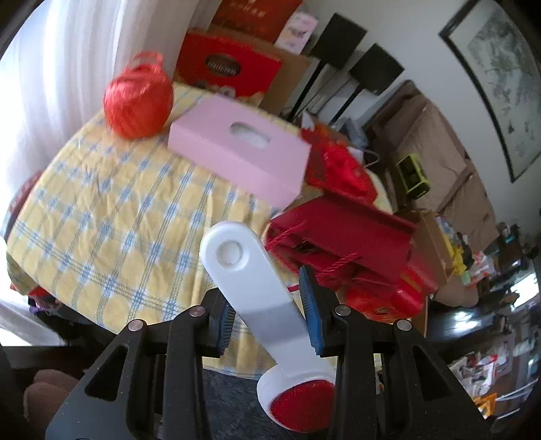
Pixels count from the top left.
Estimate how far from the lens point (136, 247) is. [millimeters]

162 mm.

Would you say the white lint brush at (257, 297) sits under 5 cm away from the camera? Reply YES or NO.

NO.

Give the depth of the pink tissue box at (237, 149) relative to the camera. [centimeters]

22.7 cm.

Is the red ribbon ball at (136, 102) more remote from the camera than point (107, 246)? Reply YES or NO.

YES.

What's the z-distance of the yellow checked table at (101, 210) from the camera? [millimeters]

161 mm.

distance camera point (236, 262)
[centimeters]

8.3 cm.

